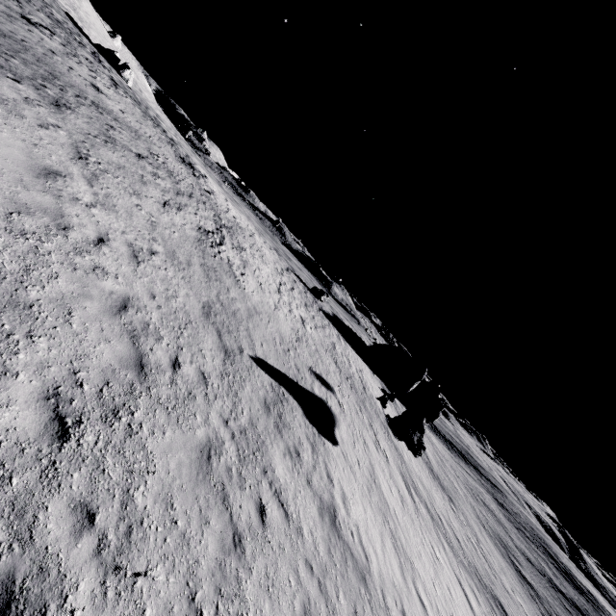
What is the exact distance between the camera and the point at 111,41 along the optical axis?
6581cm

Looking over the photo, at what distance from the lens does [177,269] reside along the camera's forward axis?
1140 cm

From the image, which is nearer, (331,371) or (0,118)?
(0,118)

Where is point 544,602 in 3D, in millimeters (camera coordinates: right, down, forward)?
(29321, 36487, 38219)

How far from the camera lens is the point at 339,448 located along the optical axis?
14664 mm

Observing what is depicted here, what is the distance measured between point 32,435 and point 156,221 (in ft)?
31.8

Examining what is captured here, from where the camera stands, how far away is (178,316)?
375 inches

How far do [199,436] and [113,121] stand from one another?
1543 cm

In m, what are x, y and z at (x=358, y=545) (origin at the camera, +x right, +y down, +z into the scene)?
(1.74, 8.17, 10.61)

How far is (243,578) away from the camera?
5789mm

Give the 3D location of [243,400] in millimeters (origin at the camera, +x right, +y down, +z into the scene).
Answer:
(-2073, 2964, 9828)

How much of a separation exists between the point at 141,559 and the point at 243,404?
205 inches

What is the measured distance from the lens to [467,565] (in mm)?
24109

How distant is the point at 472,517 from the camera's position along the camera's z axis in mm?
40281

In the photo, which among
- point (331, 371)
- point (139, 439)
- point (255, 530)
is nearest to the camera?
point (139, 439)

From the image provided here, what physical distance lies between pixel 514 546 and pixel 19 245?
2692 inches

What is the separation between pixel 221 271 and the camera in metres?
15.2

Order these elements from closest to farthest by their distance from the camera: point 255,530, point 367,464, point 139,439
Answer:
point 139,439
point 255,530
point 367,464

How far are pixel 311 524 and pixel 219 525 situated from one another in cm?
385

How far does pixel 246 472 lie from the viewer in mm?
7805

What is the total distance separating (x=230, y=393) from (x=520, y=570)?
5391 cm

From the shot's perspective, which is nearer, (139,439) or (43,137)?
(139,439)

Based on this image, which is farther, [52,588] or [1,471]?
[1,471]
